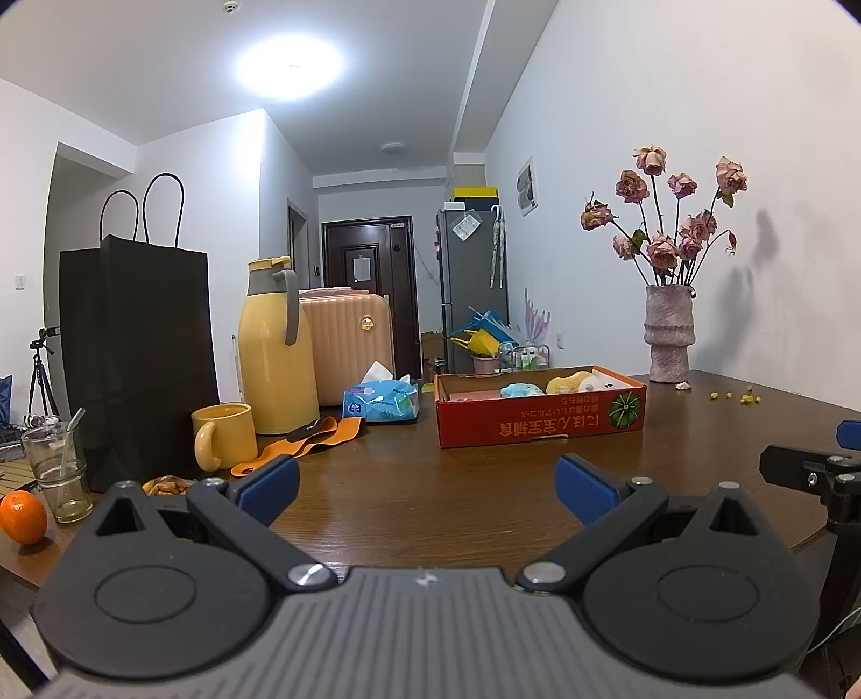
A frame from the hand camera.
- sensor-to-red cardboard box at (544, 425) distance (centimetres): 57.1
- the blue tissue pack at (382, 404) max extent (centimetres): 13.7
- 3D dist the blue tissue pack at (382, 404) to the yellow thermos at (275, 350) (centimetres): 21.3
